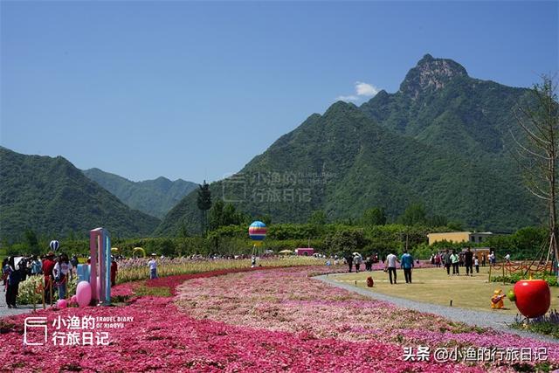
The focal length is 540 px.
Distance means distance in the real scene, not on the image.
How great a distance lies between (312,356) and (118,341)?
439 cm

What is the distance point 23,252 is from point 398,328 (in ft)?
255

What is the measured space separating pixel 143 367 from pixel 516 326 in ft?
30.9

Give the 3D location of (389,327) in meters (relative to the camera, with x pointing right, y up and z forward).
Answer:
(2.76, -3.54, 13.52)

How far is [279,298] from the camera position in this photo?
22.4m

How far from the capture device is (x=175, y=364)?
9.52 metres

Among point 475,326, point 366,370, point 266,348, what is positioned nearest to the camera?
point 366,370

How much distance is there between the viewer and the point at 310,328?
1378 cm

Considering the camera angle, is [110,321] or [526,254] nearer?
[110,321]

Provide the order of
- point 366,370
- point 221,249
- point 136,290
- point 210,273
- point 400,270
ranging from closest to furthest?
1. point 366,370
2. point 136,290
3. point 210,273
4. point 400,270
5. point 221,249

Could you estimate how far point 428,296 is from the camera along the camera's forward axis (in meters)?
22.7

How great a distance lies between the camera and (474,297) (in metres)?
21.9

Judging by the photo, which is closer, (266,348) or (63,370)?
(63,370)

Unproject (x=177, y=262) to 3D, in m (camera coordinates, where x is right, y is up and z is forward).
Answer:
(-8.59, -6.41, 45.25)

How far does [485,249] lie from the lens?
225 feet

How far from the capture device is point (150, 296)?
22.1 metres

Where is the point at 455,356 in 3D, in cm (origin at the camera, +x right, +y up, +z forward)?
(332, -321, 1011)

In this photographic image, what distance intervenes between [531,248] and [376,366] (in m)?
71.4

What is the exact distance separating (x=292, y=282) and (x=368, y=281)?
564 centimetres

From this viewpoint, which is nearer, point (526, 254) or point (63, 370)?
point (63, 370)

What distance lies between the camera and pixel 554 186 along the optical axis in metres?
28.3

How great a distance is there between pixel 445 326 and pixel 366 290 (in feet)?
43.0

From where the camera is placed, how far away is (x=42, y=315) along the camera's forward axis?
15.8 metres
